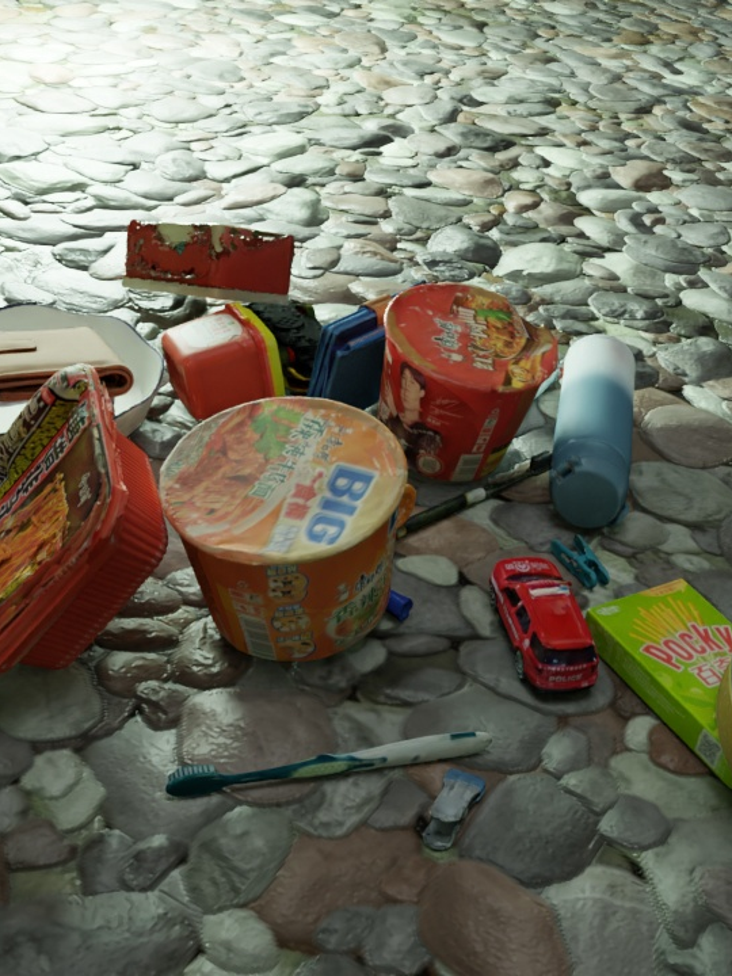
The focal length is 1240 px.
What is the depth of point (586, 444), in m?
0.979
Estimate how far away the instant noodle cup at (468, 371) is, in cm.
97.7
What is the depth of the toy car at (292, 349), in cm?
109.3
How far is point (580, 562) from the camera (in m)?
0.896
